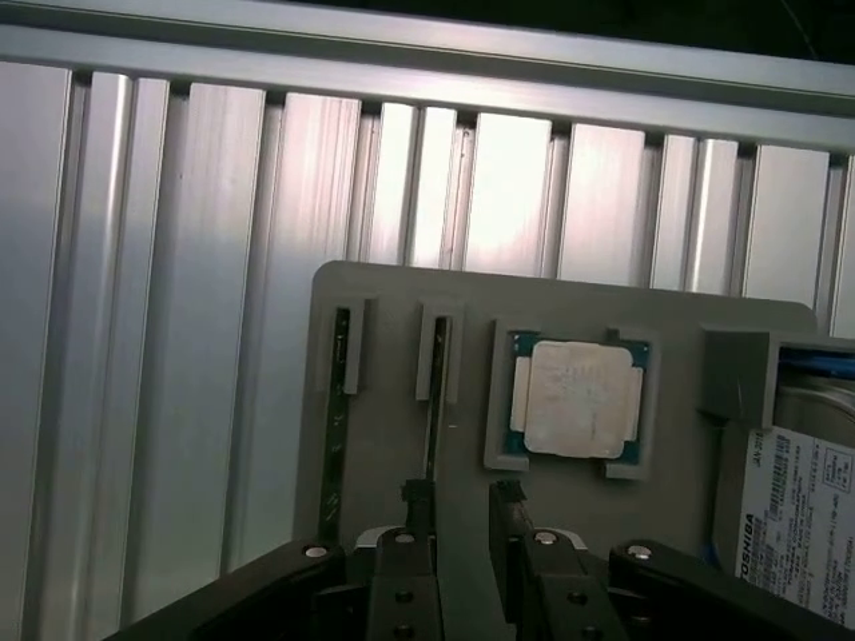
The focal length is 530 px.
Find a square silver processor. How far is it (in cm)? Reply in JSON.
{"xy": [577, 395], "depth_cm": 19.8}
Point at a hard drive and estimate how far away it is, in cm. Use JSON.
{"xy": [804, 513], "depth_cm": 15.9}
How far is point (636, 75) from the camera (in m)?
0.217
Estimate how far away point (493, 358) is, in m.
0.201
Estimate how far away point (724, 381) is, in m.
0.197
